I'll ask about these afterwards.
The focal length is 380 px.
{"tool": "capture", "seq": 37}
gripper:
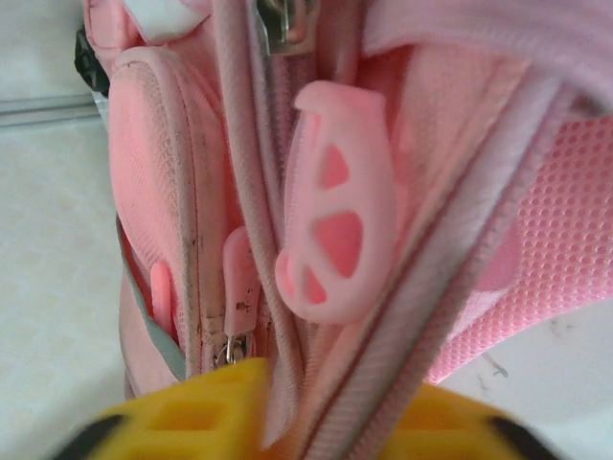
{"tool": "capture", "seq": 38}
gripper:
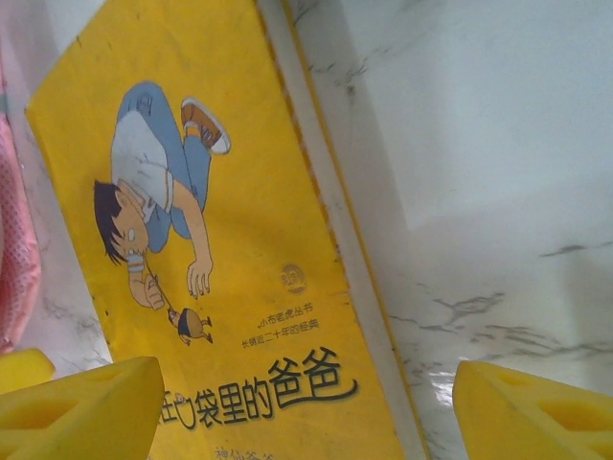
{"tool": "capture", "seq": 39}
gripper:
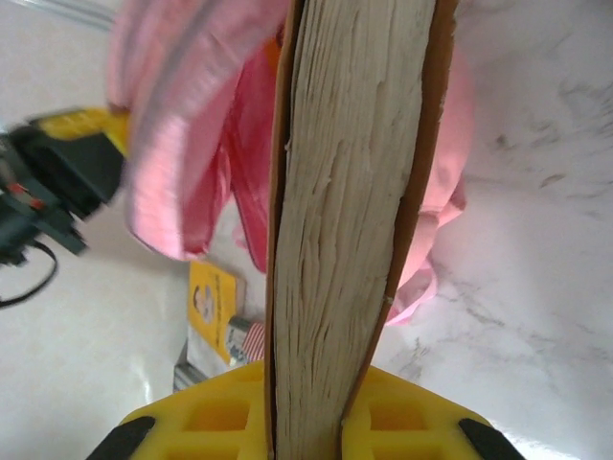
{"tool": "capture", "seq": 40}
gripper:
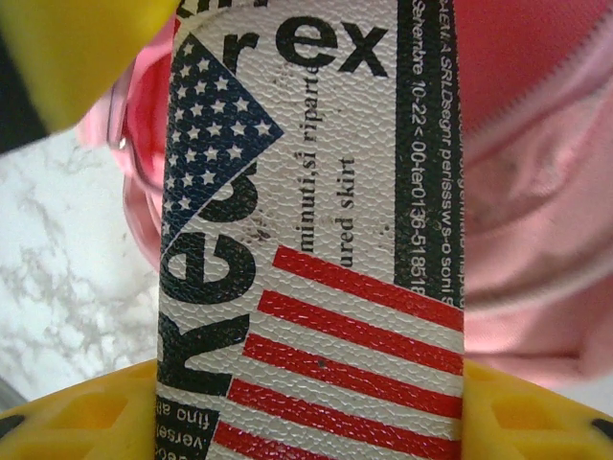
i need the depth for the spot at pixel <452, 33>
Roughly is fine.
Approximately 70 mm.
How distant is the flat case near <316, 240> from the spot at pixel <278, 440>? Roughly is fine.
Approximately 34 mm.
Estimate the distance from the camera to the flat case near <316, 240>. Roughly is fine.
Approximately 64 mm.
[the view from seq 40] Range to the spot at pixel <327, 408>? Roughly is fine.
Approximately 63 mm.
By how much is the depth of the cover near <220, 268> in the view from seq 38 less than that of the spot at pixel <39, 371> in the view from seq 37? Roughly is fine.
391 mm.
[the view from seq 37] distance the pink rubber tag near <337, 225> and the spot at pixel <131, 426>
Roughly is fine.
Approximately 47 mm.
